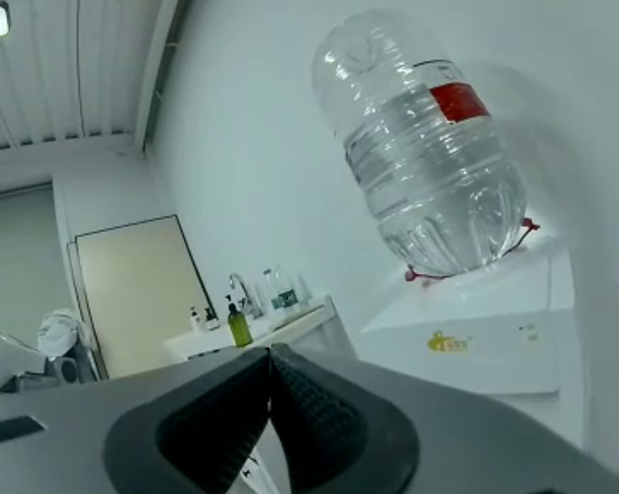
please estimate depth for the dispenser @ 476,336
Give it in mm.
Its depth is about 281 millimetres.
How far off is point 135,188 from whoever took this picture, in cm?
206.5 centimetres from the camera.
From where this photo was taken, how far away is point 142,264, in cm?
It's 176.4 centimetres away.
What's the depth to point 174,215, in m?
I'd say 2.055 metres.
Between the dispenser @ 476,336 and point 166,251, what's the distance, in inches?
About 83.3 inches, straight-line.
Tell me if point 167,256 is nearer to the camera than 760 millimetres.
no
